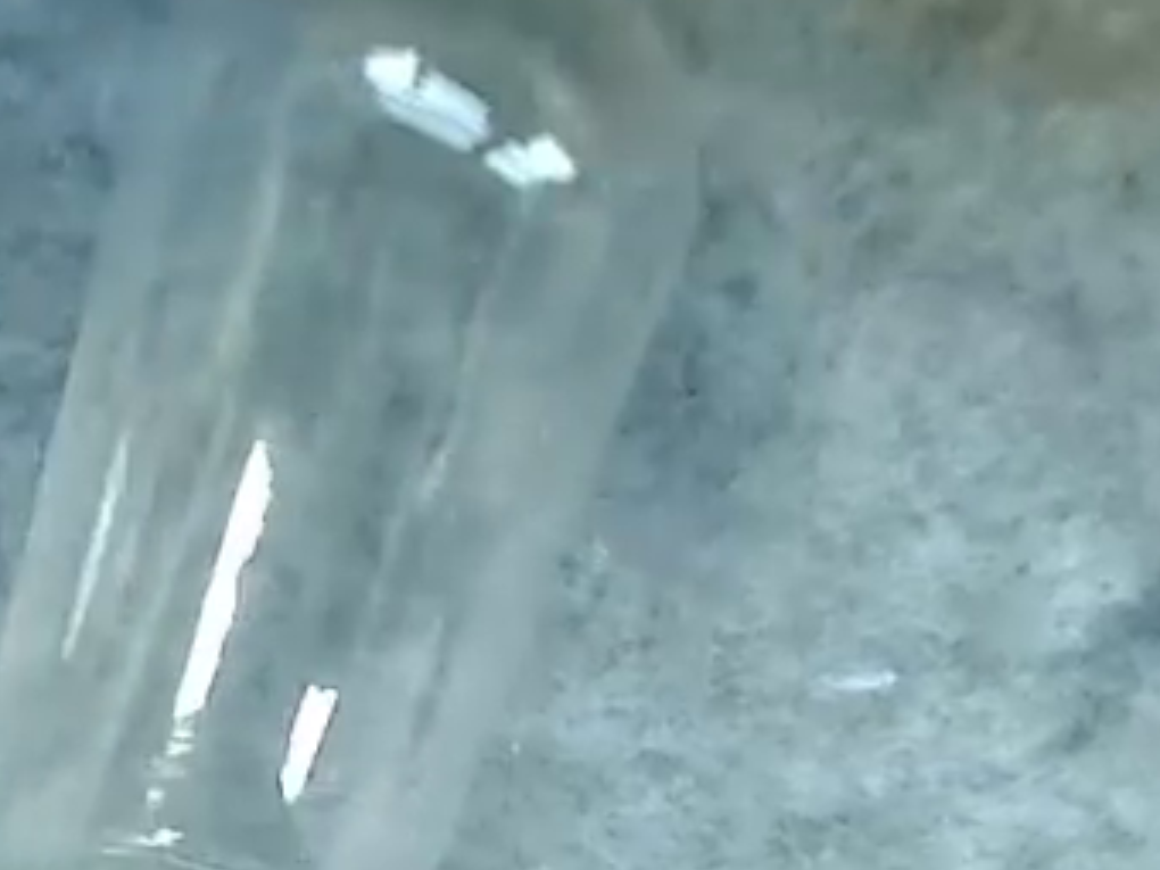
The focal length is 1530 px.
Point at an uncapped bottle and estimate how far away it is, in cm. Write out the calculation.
Pixel: (342, 455)
Endpoints: (62, 399), (554, 563)
Apparent span = √((554 - 62)² + (563 - 399)²) = 519 px
Physical span ≈ 4.9 cm
Distance from the camera = focal length · physical span / apparent span = 1530 · 4.9 / 519 = 14.4 cm
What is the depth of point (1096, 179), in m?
0.13
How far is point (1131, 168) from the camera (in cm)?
13.4
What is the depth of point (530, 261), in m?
0.14
